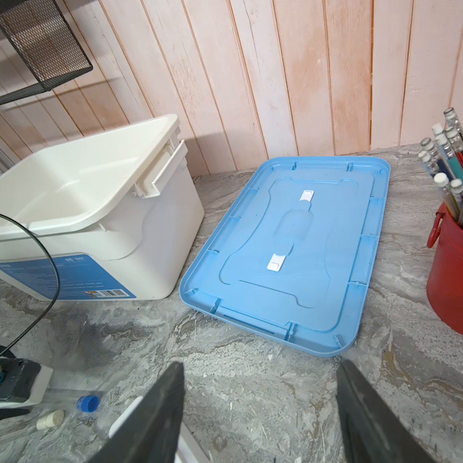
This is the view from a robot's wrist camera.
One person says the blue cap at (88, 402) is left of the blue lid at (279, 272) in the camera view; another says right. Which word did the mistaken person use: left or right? Right
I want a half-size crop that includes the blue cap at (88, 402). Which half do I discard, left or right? Right
